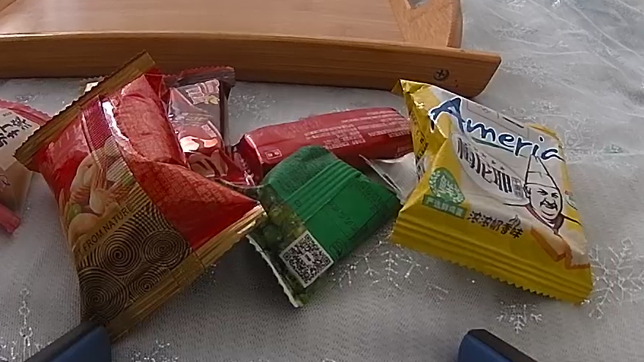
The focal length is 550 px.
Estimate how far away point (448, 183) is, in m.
0.154
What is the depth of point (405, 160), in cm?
19.6
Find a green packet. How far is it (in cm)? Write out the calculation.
Location: (322, 213)
Opposite edges: (277, 166), (351, 251)
Apparent size = √((351 - 277)² + (251 - 166)²) = 113 px
Real size ≈ 3.7 cm
Distance from the camera = focal length × real size / apparent size = 550 × 3.7 / 113 = 18.0 cm
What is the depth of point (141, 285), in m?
0.148
